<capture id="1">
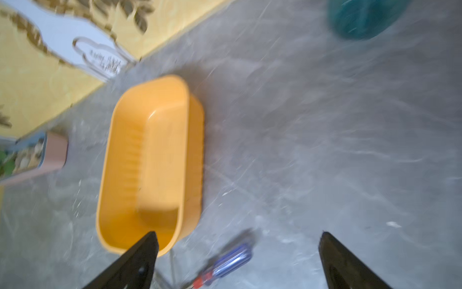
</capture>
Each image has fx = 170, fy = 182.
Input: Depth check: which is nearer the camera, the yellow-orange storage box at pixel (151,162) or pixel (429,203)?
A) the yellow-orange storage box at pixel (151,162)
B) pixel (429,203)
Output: B
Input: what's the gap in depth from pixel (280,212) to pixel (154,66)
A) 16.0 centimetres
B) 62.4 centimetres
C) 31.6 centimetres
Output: A
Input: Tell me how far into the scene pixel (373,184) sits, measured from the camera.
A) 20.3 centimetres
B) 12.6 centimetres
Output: A
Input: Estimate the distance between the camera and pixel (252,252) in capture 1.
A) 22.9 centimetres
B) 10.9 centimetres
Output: A
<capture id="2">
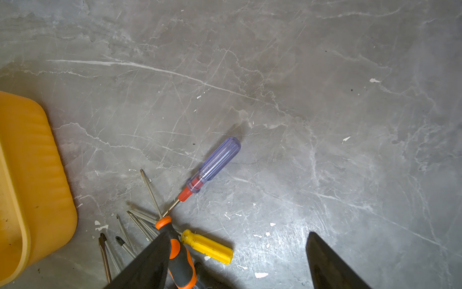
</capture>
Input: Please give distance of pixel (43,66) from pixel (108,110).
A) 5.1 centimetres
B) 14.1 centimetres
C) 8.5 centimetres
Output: B
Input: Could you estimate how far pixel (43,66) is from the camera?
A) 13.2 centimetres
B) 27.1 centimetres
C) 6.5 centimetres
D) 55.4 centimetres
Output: B
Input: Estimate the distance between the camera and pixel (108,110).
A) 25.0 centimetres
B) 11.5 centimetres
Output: A
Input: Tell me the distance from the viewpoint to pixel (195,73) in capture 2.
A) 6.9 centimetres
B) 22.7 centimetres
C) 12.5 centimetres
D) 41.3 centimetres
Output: B
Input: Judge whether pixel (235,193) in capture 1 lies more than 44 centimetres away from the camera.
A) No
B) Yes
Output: A
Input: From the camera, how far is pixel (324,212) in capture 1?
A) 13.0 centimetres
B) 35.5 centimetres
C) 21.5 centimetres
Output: C
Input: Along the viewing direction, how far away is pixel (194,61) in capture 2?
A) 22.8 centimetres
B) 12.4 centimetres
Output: A
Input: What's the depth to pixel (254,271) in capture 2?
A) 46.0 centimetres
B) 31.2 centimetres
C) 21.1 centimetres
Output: C
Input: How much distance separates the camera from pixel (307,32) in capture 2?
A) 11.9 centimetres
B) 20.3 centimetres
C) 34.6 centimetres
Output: B
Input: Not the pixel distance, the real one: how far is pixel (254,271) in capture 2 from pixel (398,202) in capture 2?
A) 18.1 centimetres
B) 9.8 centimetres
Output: A
